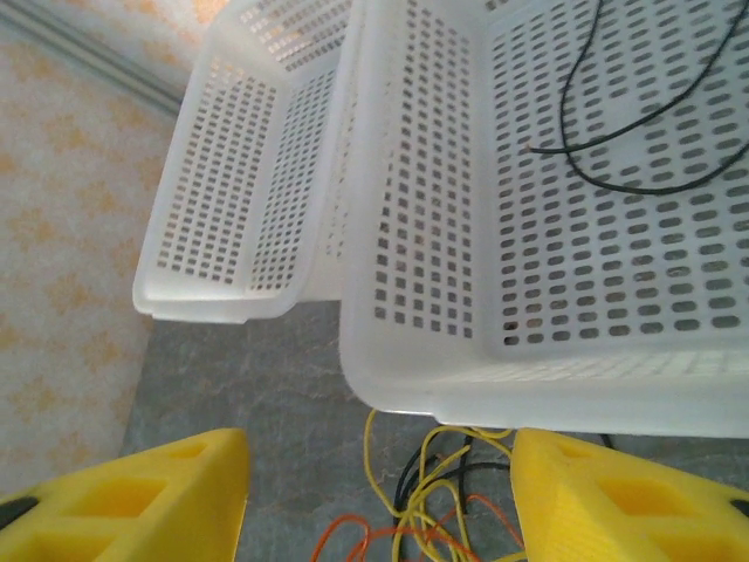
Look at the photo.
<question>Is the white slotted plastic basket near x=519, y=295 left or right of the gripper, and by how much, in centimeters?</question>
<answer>I'd say 8.9 centimeters to the right.</answer>
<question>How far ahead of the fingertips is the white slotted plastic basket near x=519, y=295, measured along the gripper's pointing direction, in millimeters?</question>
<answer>Roughly 191 millimeters ahead of the tips.</answer>
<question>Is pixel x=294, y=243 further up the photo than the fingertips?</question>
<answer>Yes.</answer>
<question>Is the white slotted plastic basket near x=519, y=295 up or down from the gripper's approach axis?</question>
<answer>It's down.</answer>
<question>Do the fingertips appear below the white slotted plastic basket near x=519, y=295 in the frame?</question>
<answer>Yes.</answer>
